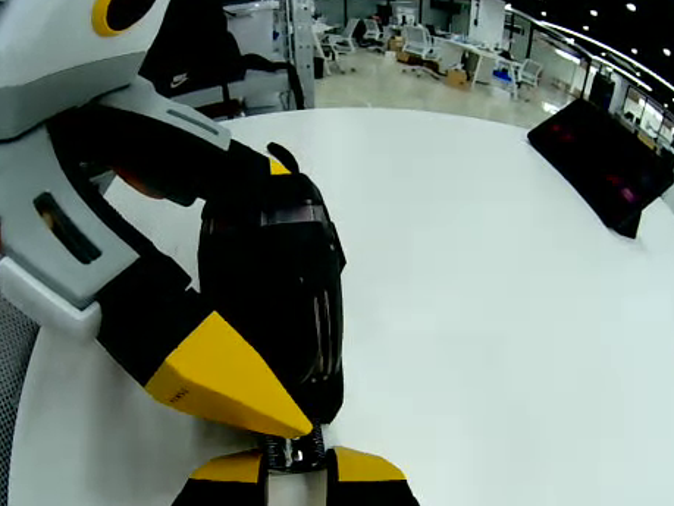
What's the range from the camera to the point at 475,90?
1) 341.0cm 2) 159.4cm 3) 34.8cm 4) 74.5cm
1) 341.0cm
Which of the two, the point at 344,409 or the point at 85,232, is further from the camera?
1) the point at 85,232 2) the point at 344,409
2) the point at 344,409
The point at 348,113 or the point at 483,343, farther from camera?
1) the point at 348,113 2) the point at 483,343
1) the point at 348,113
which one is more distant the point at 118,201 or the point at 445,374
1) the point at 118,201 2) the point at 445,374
1) the point at 118,201
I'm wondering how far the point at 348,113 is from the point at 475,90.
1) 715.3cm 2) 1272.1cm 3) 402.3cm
3) 402.3cm
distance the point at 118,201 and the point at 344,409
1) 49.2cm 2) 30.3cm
2) 30.3cm
